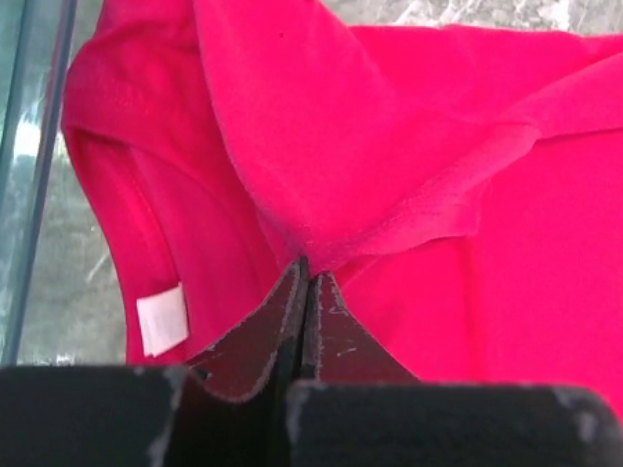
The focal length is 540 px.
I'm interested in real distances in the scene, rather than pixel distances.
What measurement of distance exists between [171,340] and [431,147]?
0.551 feet

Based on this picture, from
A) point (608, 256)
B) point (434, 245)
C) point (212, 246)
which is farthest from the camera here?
point (608, 256)

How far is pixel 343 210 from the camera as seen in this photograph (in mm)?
271

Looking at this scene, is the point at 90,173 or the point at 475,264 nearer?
the point at 90,173

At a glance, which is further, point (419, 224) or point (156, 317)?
point (419, 224)

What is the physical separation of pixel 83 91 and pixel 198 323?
118mm

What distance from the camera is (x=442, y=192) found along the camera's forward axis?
290mm

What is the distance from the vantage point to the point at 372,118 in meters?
0.285

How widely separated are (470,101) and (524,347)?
0.155 meters

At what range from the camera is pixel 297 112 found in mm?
270

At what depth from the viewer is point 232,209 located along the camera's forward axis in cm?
27.1

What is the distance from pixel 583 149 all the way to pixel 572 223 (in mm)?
49

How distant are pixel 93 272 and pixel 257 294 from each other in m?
0.079

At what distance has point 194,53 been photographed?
0.852 feet

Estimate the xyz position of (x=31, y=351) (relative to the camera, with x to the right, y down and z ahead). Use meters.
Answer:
(-0.126, 0.053, 0.250)

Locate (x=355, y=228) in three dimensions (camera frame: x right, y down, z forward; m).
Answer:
(0.022, -0.003, 0.268)

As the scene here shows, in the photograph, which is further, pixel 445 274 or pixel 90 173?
pixel 445 274

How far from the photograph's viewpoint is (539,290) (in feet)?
1.100

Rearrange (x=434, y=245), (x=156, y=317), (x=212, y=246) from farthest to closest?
(x=434, y=245)
(x=212, y=246)
(x=156, y=317)

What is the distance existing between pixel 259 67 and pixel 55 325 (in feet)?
0.502

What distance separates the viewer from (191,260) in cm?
26.1

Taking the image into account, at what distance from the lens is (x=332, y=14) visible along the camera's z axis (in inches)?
10.88

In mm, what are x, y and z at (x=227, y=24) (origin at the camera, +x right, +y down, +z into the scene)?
(-39, -97, 249)
